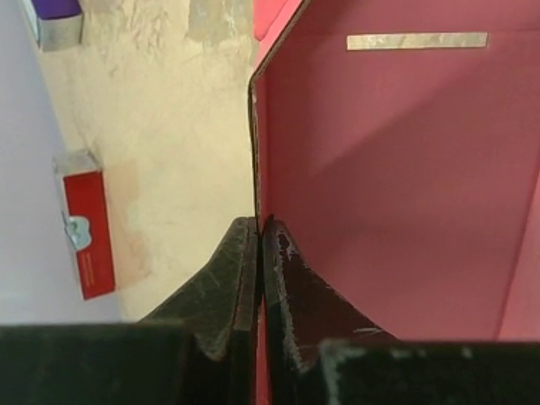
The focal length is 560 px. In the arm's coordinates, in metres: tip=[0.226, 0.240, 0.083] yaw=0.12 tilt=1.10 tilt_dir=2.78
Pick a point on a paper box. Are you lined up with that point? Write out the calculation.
Paper box: at (515, 186)
Going straight down, the gripper lands at: (326, 213)
Gap right in the image ≈ 0.026 m
Gap up in the image ≈ 0.009 m
Image right, in the arm's axes = (cos(yaw), sin(yaw)) = (cos(0.12), sin(0.12)) = (0.993, 0.120)
Image up, in the arm's axes = (-sin(yaw), cos(yaw)) = (-0.120, 0.993)
Move = gap right · image right + gap up · image up = 0.026 · (0.993, 0.120) + 0.009 · (-0.120, 0.993) = (0.025, 0.012) m
Target = tip + move = (0.226, 0.240) + (0.025, 0.012) = (0.251, 0.252) m
Length of the move = √(0.025² + 0.012²) = 0.028 m
Lined up (within 0.02 m)? 0.028 ≥ 0.02, so no
